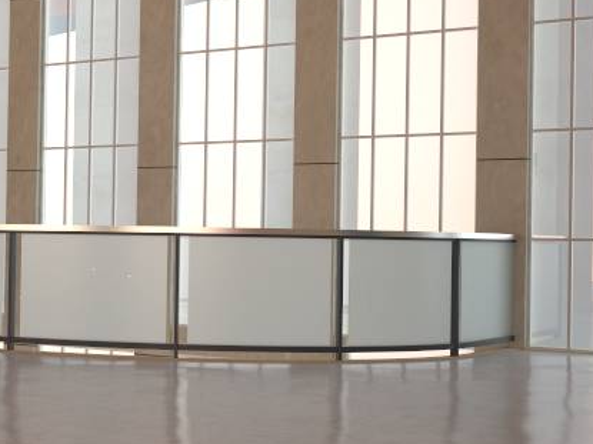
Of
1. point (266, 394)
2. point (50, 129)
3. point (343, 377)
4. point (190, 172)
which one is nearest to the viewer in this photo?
point (266, 394)

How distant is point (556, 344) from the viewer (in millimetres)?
19970

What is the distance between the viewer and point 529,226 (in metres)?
20.2

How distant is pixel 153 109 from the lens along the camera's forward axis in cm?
2346

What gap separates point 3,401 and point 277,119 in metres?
11.3

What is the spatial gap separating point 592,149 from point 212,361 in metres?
7.01

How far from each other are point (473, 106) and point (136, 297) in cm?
689

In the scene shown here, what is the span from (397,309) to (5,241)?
10.7m

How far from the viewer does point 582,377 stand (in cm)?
1601

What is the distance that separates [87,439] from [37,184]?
1551 cm

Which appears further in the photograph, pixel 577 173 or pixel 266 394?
pixel 577 173

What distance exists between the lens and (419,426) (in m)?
11.3

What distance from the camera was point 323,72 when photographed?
21.8 m

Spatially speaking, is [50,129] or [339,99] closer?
[339,99]

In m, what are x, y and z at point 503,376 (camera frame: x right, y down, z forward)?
(2.50, 1.88, 15.88)

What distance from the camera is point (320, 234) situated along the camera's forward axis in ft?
55.7

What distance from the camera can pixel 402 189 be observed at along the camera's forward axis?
2122 cm

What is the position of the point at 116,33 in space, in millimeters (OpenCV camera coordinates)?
(-3446, -3622, 24048)

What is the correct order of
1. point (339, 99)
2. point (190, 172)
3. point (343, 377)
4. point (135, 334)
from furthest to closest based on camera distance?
point (190, 172) > point (339, 99) > point (135, 334) > point (343, 377)

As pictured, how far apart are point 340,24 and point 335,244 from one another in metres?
3.74

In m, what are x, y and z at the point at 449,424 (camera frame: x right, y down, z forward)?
(1.33, 1.79, 11.45)

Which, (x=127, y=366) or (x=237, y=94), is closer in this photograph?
(x=127, y=366)

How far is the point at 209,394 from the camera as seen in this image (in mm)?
13043
